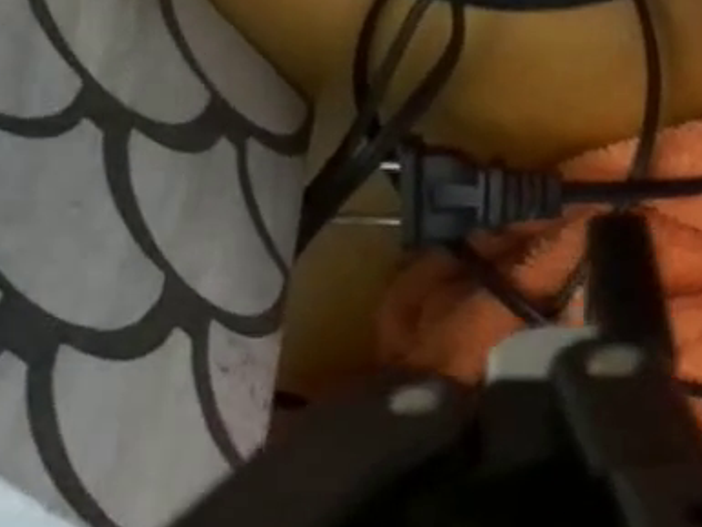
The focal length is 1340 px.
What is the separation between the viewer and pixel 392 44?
285 millimetres

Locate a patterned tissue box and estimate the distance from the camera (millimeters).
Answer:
(2, 141), 221 millimeters

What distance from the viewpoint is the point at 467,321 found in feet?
1.039

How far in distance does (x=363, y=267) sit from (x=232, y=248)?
8.3cm

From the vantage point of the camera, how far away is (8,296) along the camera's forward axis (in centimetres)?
20.9

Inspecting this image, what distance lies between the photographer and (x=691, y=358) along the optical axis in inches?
11.23

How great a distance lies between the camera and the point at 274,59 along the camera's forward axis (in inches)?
11.92

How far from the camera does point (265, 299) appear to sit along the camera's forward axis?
262mm

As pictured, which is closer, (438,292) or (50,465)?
(50,465)

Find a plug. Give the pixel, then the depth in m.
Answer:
(476, 197), 0.296 m

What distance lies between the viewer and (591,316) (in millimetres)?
143

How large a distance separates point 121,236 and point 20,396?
4.1 cm

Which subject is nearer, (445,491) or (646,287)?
(445,491)

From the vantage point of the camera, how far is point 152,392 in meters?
0.225

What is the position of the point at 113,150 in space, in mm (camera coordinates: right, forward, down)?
(-41, 242, -20)

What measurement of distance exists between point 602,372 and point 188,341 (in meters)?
0.125

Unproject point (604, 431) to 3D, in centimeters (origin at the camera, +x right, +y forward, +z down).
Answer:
(2.2, 11.3, 1.4)

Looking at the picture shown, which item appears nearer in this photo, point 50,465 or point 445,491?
point 445,491

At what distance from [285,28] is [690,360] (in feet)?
0.376
